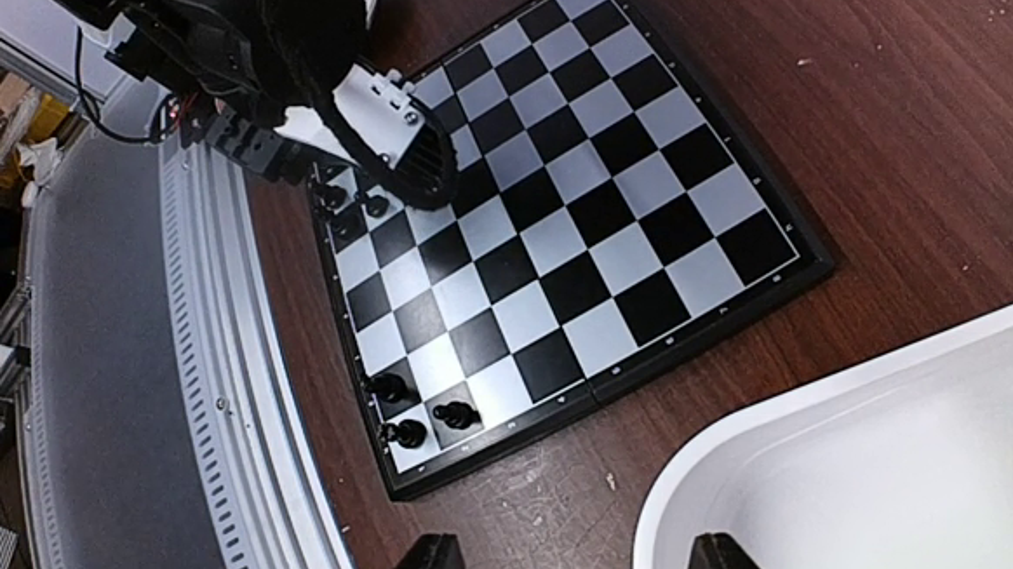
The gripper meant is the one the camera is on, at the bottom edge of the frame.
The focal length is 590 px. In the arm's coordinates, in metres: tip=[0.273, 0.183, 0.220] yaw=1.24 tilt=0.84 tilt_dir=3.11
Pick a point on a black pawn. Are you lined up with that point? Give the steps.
Black pawn: at (458, 413)
Spot straight below the gripper: (687, 513)
Gap right in the image ≈ -0.131 m
Gap up in the image ≈ 0.052 m
Image right, in the arm's axes = (cos(yaw), sin(yaw)) = (cos(1.24), sin(1.24)) = (0.325, 0.946)
Image up, in the arm's axes = (-sin(yaw), cos(yaw)) = (-0.946, 0.325)
Move = gap right × image right + gap up × image up = -0.131 × (0.325, 0.946) + 0.052 × (-0.946, 0.325) = (-0.092, -0.107) m
New position = tip + move = (0.273, 0.183) + (-0.092, -0.107) = (0.181, 0.076) m
Distance to move = √((-0.092)² + (-0.107)²) = 0.141 m
Lined up (within 0.02 m)? 0.141 ≥ 0.02, so no
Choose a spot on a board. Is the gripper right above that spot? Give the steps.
Board: at (617, 234)
Spot straight below the gripper: (687, 513)
Gap right in the image ≈ -0.036 m
Gap up in the image ≈ 0.146 m
Image right, in the arm's axes = (cos(yaw), sin(yaw)) = (cos(1.24), sin(1.24)) = (0.325, 0.946)
Image up, in the arm's axes = (-sin(yaw), cos(yaw)) = (-0.946, 0.325)
Move = gap right × image right + gap up × image up = -0.036 × (0.325, 0.946) + 0.146 × (-0.946, 0.325) = (-0.150, 0.013) m
New position = tip + move = (0.273, 0.183) + (-0.150, 0.013) = (0.123, 0.196) m
Distance to move = √((-0.150)² + 0.013²) = 0.151 m
Lined up (within 0.02 m)? 0.151 ≥ 0.02, so no
